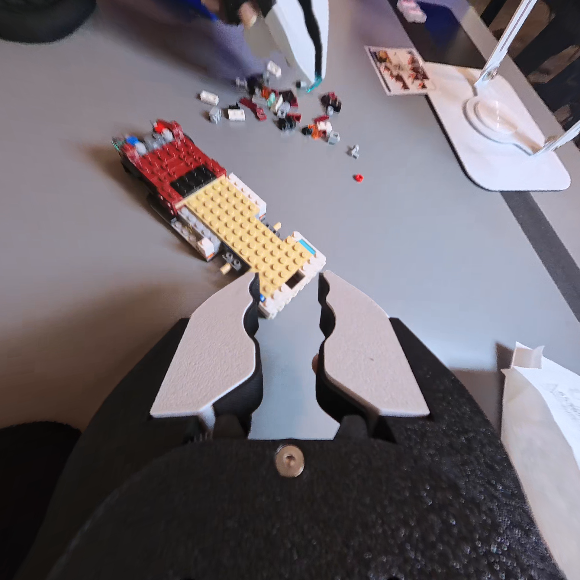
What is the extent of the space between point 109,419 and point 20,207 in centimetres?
21.6

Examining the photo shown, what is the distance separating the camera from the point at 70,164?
199mm

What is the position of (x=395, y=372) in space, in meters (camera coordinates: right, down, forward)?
(0.031, 0.025, 0.072)

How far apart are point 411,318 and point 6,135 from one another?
367mm

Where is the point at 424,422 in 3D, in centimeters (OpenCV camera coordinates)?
(3.3, 3.3, 6.0)

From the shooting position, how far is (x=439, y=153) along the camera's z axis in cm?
29.6

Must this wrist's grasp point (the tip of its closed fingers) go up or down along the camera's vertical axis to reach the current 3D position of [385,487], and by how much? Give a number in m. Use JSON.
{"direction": "down", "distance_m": 0.045}

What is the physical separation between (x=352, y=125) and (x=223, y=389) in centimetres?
32.2

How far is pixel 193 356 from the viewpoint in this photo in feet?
0.254

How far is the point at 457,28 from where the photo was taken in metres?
0.422

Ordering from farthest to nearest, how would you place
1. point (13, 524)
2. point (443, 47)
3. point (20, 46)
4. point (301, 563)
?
1. point (443, 47)
2. point (20, 46)
3. point (13, 524)
4. point (301, 563)

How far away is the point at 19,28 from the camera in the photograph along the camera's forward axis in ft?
0.739

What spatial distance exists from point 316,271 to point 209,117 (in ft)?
0.651

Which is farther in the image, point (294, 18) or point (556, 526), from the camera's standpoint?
point (294, 18)

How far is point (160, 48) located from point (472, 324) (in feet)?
1.403

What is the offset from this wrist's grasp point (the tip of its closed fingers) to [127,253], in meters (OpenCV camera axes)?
(-0.122, -0.019, 0.040)

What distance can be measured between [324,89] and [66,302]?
34.4cm

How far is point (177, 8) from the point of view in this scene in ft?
0.969

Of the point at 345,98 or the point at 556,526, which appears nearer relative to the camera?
the point at 556,526

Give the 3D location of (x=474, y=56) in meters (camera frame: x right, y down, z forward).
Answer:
(0.301, -0.382, 0.398)

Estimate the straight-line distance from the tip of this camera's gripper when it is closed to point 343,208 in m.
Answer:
0.130

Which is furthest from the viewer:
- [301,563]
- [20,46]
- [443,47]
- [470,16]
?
[470,16]

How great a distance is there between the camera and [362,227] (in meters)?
0.235

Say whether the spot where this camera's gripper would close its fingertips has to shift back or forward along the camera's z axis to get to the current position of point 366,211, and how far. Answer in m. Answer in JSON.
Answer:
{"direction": "forward", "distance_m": 0.099}

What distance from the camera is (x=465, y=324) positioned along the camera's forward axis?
21.9 cm

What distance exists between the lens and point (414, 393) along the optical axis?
0.066 meters
